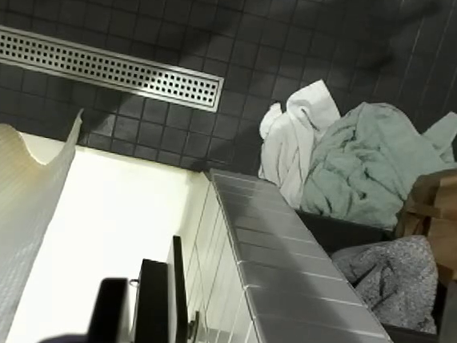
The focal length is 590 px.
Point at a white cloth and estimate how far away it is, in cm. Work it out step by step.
Location: (292, 129)
Endpoints: (260, 123), (313, 147)
Span in pixels = √((313 - 260)² + (147 - 123)²) = 58 px
Actual span ≈ 12.2 cm
Distance from the camera = focal length × actual span / span in pixels = 590 × 12.2 / 58 = 124.1 cm
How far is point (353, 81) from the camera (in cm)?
123.8
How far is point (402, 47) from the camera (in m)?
1.220
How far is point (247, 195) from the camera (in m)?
1.113
